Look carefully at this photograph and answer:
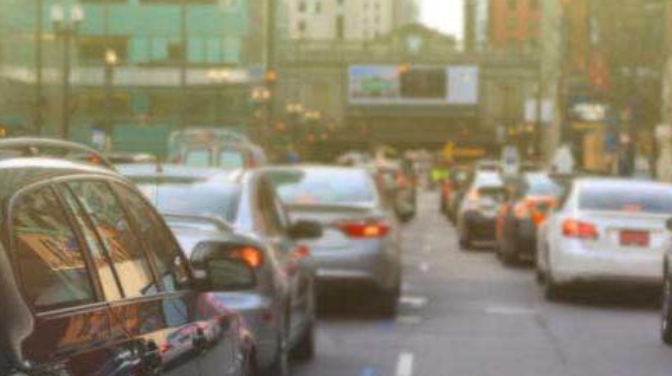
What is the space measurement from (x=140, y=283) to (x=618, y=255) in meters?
14.7

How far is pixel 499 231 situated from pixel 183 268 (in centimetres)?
2250

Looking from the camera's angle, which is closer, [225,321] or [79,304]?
[79,304]

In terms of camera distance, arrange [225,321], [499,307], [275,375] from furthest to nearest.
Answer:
1. [499,307]
2. [275,375]
3. [225,321]

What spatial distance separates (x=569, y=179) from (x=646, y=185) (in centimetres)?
236

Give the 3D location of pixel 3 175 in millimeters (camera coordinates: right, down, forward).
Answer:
(-964, -36, 4764)

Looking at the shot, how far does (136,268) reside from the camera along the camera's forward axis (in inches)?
226

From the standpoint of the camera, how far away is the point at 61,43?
35.7 metres

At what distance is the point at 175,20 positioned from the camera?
72.5 m

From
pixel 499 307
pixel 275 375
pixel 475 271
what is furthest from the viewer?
pixel 475 271

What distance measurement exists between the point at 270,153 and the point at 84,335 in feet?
147

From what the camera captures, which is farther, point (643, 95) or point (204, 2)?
point (204, 2)

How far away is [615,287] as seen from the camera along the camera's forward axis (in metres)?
20.4

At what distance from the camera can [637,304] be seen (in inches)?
811

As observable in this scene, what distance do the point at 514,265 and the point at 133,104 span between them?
1404 inches

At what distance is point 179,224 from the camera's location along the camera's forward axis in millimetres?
11069

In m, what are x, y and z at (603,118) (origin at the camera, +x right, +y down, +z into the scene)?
(9.01, -2.34, 55.43)

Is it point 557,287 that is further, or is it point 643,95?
point 643,95

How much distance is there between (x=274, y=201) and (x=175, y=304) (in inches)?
288

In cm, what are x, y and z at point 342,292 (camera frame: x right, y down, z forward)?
(7, 113, 1776)

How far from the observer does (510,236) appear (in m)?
27.2

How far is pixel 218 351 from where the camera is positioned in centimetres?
663

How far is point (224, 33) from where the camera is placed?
77.0 m
